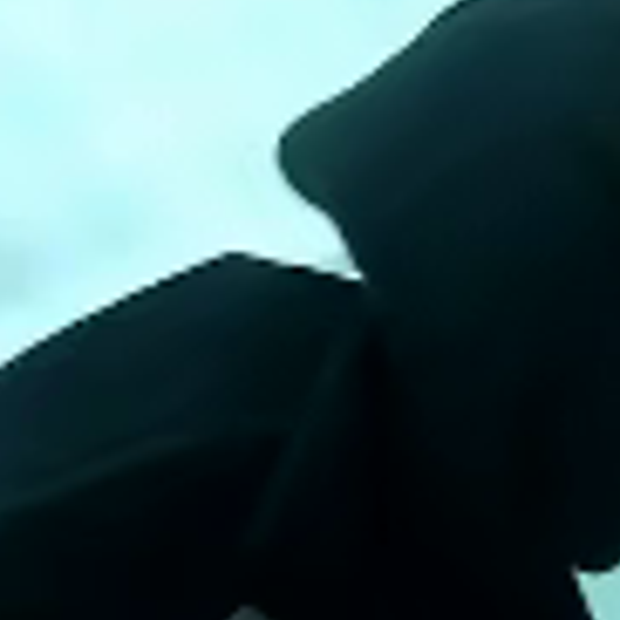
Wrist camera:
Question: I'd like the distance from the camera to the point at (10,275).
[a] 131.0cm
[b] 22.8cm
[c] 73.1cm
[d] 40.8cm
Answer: c

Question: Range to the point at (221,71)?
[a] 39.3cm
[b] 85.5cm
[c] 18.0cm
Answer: b

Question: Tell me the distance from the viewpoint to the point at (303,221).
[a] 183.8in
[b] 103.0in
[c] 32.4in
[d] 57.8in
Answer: c

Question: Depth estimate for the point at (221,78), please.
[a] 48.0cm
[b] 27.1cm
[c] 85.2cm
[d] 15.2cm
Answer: c

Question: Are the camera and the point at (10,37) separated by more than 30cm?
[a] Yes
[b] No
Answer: a

